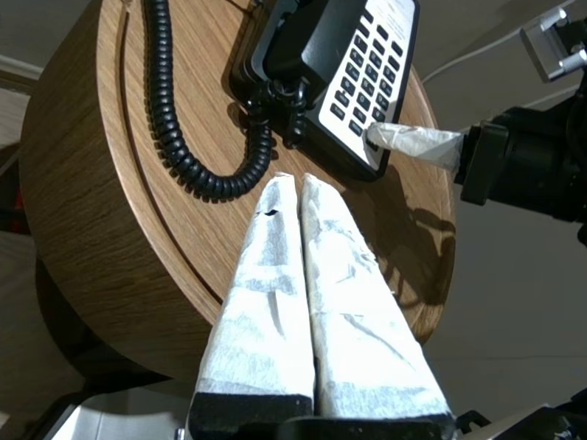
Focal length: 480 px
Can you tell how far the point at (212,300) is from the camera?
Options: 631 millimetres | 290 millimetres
290 millimetres

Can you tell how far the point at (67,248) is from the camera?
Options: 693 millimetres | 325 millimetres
325 millimetres

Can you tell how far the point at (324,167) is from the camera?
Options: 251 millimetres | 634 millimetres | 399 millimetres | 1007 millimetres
399 millimetres

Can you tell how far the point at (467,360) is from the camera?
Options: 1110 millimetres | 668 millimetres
1110 millimetres

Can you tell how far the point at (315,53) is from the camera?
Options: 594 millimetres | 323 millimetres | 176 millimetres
323 millimetres

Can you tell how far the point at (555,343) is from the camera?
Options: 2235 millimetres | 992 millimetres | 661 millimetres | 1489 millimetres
992 millimetres

